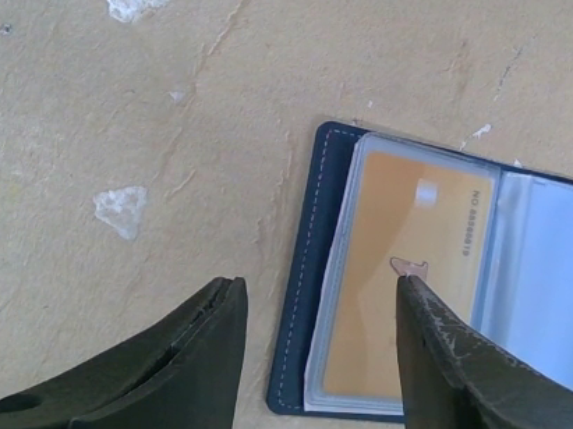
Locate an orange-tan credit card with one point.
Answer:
(406, 269)

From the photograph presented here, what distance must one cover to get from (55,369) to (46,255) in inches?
1.41

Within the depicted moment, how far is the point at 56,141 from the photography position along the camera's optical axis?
0.196 m

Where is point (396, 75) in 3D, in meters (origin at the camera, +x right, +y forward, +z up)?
(0.042, 0.222, 0.053)

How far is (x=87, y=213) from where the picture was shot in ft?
0.652

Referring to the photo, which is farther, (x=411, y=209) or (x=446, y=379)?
(x=411, y=209)

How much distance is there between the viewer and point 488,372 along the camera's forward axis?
0.279 ft

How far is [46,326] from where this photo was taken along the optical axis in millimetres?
197

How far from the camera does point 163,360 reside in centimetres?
9.3

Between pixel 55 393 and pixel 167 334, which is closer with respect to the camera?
pixel 55 393

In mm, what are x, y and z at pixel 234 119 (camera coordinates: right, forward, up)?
(-17, 209, 33)

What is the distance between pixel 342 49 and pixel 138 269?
0.105m

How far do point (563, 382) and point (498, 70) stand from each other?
0.127 meters

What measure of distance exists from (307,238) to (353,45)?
0.242 ft

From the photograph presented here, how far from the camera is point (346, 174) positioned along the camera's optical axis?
0.681 feet

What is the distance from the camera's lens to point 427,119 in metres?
0.225

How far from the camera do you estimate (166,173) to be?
204 millimetres

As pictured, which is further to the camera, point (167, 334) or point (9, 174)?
point (9, 174)
